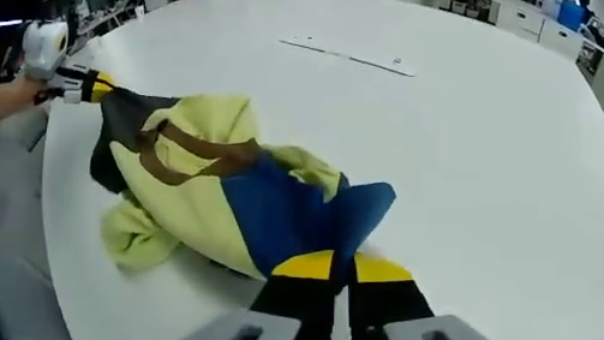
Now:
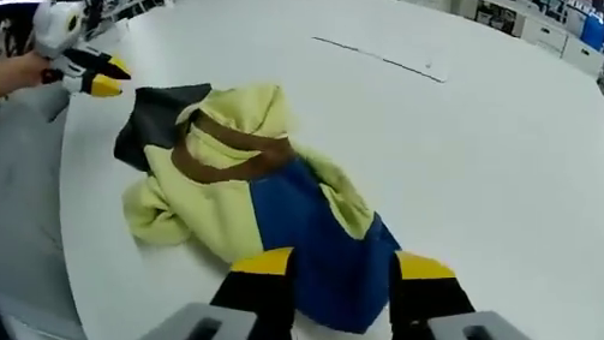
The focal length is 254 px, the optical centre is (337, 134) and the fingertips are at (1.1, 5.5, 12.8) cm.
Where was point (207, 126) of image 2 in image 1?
[176, 136]
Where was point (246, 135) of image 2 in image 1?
[215, 144]
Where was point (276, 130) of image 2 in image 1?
[244, 138]
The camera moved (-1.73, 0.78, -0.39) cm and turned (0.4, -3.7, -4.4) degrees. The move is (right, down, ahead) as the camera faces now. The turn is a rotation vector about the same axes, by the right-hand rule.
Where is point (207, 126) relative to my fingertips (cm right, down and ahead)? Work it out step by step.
Same point in image 1: (176, 136)
Lens distortion: too large to triangulate
Depth by eye ≈ 22.7 cm
Right of the camera ≈ -12.8 cm
Down from the camera ≈ -0.8 cm
Offset = (right, down, depth) - fingertips = (-12.8, -0.8, 22.7) - (1.1, 5.5, 12.8) = (-13.9, -6.3, 9.9) cm
Is that point where the fingertips would close? no
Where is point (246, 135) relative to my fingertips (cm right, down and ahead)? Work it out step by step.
Same point in image 1: (215, 144)
Lens distortion: too large to triangulate
Depth by eye ≈ 21.9 cm
Right of the camera ≈ -8.2 cm
Down from the camera ≈ 0.0 cm
Offset = (right, down, depth) - fingertips = (-8.2, 0.0, 21.9) - (1.1, 5.5, 12.8) = (-9.3, -5.5, 9.1) cm
Is that point where the fingertips would close? no
